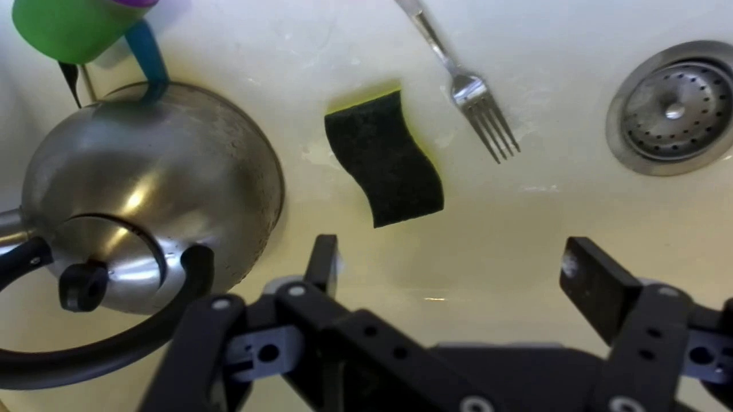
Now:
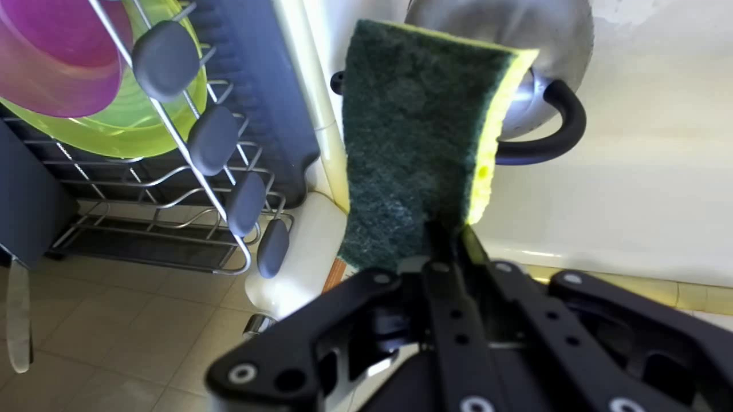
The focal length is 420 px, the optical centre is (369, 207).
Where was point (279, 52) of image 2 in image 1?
out of view
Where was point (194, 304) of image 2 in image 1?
out of view
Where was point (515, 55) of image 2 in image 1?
moved
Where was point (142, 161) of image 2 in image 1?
out of view
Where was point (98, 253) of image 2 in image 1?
out of view
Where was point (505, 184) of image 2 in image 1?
hidden
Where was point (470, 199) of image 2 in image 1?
moved
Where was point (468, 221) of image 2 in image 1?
moved
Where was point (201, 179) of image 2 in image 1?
out of view
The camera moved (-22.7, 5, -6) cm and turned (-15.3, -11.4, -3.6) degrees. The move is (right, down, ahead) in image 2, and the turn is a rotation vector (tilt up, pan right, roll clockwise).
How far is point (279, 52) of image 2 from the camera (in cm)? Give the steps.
Match in image 1: out of view, so can't triangulate
Estimated depth ≈ 35.0 cm
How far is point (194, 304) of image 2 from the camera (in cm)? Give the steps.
Match in image 1: out of view, so can't triangulate
Estimated depth ≈ 56.3 cm
